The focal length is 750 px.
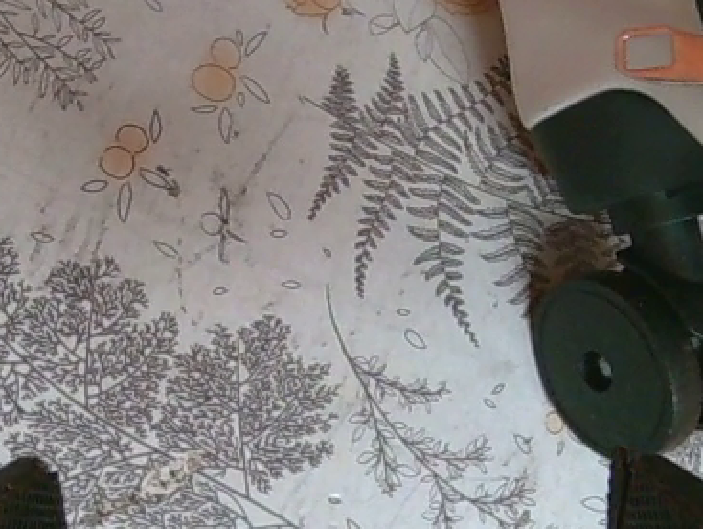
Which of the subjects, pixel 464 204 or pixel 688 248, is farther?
pixel 464 204

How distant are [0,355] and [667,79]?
0.168 metres

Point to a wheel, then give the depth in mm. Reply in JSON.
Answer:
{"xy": [629, 359], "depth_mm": 209}

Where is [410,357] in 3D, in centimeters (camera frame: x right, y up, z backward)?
(1.8, -2.9, -23.4)

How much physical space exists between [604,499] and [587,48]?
153mm

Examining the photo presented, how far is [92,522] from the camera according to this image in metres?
0.196

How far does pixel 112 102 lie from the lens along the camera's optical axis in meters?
0.205

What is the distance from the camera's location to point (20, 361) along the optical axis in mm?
192

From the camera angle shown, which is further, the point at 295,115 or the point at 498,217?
the point at 498,217

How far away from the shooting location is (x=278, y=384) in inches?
8.57

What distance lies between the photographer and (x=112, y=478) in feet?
0.651

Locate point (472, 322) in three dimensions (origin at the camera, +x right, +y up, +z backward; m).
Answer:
(0.039, -0.019, -0.243)

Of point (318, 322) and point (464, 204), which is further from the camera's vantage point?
point (464, 204)

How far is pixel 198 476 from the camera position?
207 millimetres

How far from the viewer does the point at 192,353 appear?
0.209m

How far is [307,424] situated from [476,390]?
5.7 centimetres

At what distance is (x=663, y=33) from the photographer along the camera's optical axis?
139 millimetres

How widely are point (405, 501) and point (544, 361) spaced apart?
63 mm
